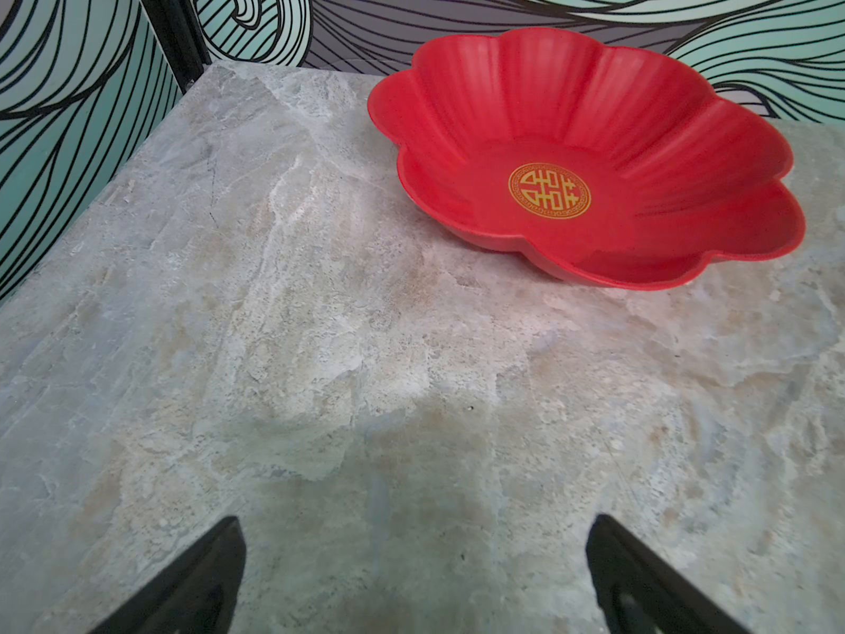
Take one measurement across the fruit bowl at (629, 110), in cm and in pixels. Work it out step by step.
Real size ≈ 24.5 cm
Edges: (367, 106), (803, 214)
Apparent size = √((803 − 367)² + (214 − 106)²) = 449 px
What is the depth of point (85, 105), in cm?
28.4
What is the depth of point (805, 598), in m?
0.140
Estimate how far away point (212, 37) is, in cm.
36.3
